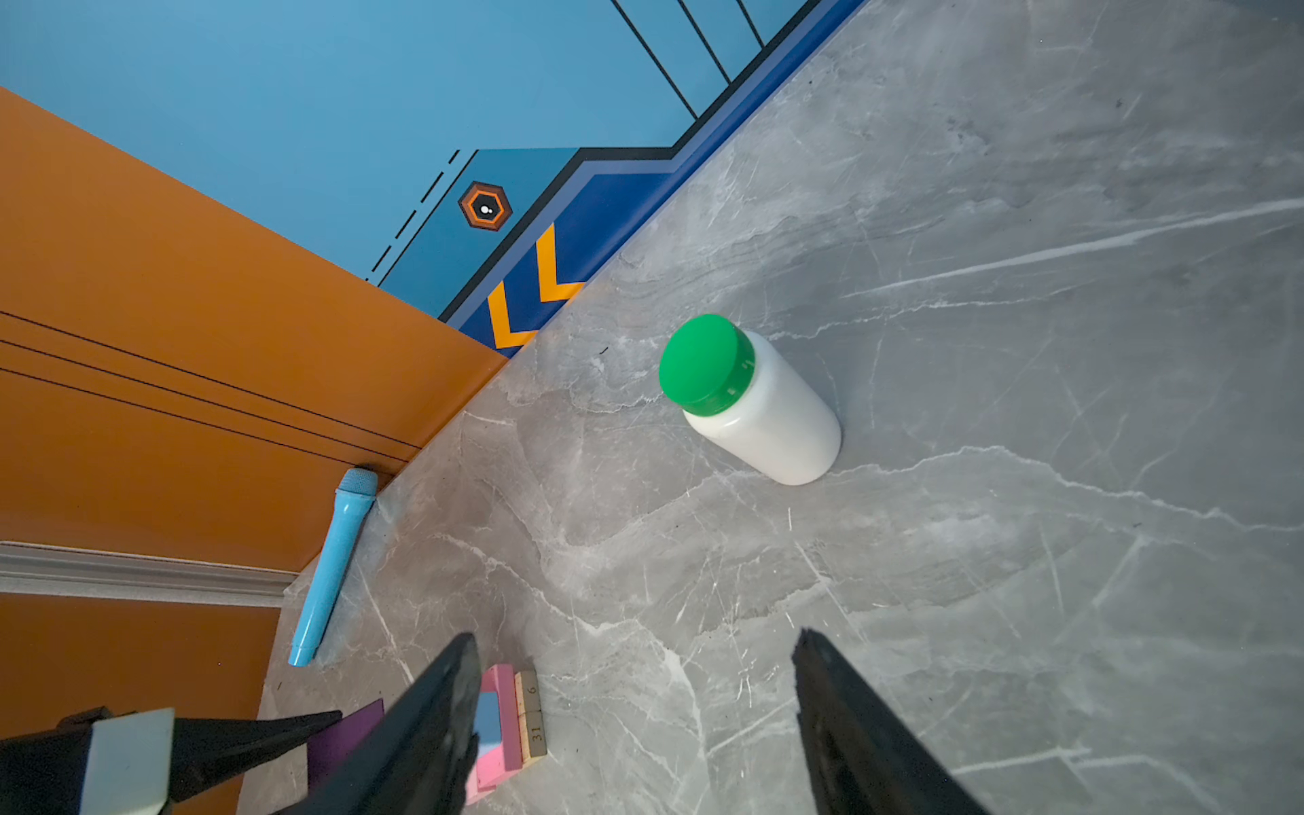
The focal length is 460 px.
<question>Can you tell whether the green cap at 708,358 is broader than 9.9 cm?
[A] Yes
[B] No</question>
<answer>B</answer>
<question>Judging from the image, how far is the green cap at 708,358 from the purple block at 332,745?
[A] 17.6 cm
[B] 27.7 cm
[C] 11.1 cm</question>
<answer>B</answer>
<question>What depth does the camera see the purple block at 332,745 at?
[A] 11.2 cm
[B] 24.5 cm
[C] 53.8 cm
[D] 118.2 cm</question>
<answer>B</answer>
